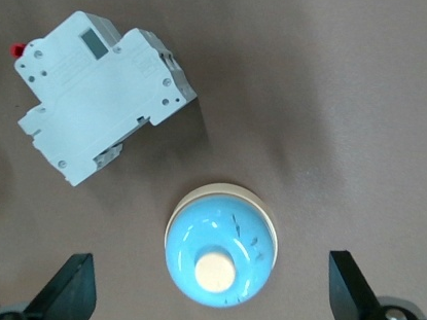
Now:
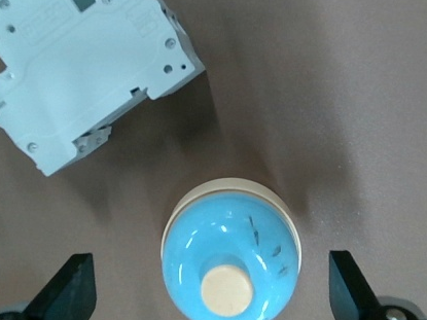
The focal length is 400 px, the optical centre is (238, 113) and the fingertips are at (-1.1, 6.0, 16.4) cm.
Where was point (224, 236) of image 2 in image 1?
[213, 230]
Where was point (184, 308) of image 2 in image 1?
[182, 286]
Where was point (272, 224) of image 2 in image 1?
[251, 220]
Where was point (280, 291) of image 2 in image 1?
[258, 273]
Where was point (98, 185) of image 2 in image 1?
[113, 190]
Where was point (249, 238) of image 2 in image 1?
[232, 231]
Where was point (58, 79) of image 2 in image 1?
[81, 111]
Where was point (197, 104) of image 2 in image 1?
[190, 123]
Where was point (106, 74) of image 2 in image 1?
[118, 107]
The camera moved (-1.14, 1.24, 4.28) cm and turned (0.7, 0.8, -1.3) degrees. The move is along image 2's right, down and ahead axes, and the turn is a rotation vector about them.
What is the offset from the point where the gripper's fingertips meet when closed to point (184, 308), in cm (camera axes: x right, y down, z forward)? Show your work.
Match in image 1: (182, 286)
Lens distortion: small
With the camera's turn undone = (182, 286) rotated by (-0.7, -0.8, 1.3) degrees = (172, 291)
Parallax in y = 291 − 308 = -17 px
Pixels from centre = 291 − 113 = 178 px
Depth = (focal length × move down − pixels from centre × move ahead) / parallax = (400 × 1.24 − 178 × 4.28) / (-17) = (496 − 761.84) / (-17) = -265.84 / (-17) = 15.6 cm
Right of the camera = (x − centre x) × depth / focal length = (184 − 238) × 15.6 / 400 = -2.1 cm
Down from the camera = (y − centre y) × depth / focal length = (308 − 113) × 15.6 / 400 = 7.6 cm
From the fingertips = (right, down, depth) − fingertips = (-2.1, 7.6, 15.6) − (-1.1, 6.0, 16.4) = (-1.0, 1.6, -0.8) cm
Is that point where the fingertips would close? maybe
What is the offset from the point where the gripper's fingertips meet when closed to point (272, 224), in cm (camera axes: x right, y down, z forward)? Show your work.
Match in image 1: (251, 220)
Lens distortion: small
With the camera's turn undone = (251, 220) rotated by (-0.7, -0.8, 1.3) degrees = (243, 225)
Parallax in x = 243 − 272 = -29 px
Pixels from centre = 243 − 238 = 5 px
Depth = (focal length × move right − pixels from centre × move ahead) / parallax = (400 × (-1.14) − 5 × 4.28) / (-29) = (-456 − 21.4) / (-29) = -477.4 / (-29) = 16.5 cm
Right of the camera = (x − centre x) × depth / focal length = (272 − 238) × 16.5 / 400 = 1.4 cm
Down from the camera = (y − centre y) × depth / focal length = (224 − 113) × 16.5 / 400 = 4.6 cm
From the fingertips = (right, down, depth) − fingertips = (1.4, 4.6, 16.5) − (-1.1, 6.0, 16.4) = (2.5, -1.4, 0.1) cm
Is that point where the fingertips would close? maybe
